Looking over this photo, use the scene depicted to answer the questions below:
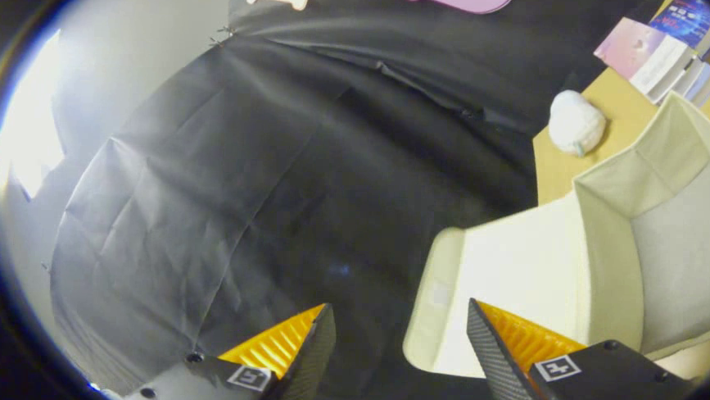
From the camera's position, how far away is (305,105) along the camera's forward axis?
736 mm

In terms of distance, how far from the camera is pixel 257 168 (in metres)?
0.662

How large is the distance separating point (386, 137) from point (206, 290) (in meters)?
0.652

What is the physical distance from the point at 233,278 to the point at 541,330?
1.999 ft

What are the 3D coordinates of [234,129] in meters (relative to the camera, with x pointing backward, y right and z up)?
(-0.698, -0.355, 0.227)

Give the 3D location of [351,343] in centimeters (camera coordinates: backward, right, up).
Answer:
(-50.0, -2.1, -35.1)

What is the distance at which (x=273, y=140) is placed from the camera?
0.698 meters

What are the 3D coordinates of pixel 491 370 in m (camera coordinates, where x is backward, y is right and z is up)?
(-0.080, 0.053, -0.083)

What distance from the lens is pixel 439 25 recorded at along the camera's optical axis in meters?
0.626

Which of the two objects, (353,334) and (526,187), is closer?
(353,334)

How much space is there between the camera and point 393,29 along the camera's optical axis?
698mm

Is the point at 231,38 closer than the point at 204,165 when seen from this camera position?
No

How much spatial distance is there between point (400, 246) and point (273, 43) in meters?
0.989

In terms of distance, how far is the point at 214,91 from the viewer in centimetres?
74.9

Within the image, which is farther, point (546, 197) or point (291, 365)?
point (546, 197)

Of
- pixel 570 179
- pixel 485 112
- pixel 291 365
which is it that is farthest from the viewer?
pixel 485 112

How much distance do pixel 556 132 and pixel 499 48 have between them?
391mm

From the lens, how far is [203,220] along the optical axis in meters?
0.600

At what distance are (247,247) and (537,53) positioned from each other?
1.011 meters

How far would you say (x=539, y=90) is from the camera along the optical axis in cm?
65.9

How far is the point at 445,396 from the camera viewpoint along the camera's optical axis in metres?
0.415

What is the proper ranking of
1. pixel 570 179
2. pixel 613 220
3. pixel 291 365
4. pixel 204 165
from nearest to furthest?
pixel 291 365, pixel 613 220, pixel 570 179, pixel 204 165

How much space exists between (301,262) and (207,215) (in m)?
0.279
